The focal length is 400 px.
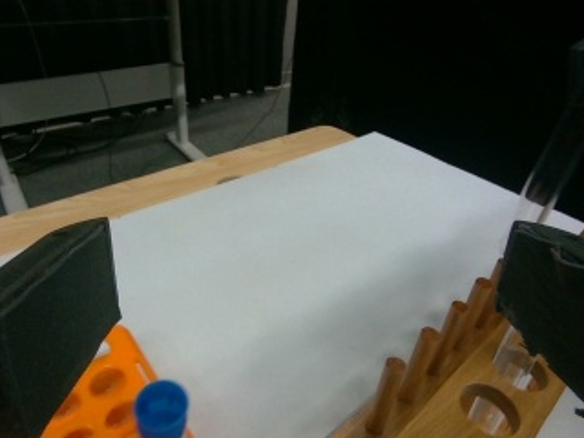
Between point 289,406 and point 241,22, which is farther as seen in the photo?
point 241,22

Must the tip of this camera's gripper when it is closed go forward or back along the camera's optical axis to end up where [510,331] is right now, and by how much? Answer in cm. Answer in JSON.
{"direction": "forward", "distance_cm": 6.4}

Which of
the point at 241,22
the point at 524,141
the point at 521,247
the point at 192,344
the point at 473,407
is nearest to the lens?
the point at 521,247

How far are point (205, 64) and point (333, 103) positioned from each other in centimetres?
114.3

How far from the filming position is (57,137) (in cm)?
188.7

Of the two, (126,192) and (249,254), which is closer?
(249,254)

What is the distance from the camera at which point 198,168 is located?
0.520m

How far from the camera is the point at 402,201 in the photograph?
17.96 inches

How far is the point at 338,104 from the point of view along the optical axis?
140.6cm

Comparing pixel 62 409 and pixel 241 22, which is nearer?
pixel 62 409

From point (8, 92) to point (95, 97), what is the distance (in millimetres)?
301

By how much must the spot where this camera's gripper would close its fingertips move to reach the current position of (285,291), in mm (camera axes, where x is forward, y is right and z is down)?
(211, -8, 51)

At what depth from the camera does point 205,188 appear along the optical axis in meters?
0.482

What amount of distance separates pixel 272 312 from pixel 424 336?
0.127 metres

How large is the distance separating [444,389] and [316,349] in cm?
12.3

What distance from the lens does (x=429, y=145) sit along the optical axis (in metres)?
1.098

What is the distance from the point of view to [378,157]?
545 millimetres

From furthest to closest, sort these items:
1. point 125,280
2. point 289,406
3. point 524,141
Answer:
point 524,141 > point 125,280 > point 289,406

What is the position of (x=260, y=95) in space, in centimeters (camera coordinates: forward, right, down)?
(262.1, -21.5, -81.7)

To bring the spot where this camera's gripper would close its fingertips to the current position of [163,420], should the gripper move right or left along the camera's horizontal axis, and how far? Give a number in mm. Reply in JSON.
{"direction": "left", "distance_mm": 40}

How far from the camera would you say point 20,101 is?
139.4cm

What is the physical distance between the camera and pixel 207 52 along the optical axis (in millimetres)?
2221

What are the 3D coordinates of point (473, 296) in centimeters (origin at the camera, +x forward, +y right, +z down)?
(24.5, 10.9, 4.7)

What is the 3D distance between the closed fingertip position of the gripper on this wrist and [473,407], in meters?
0.122

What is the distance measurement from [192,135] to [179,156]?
0.236m

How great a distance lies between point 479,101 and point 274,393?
908 mm

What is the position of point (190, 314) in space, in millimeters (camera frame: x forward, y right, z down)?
(295, -77, 72)
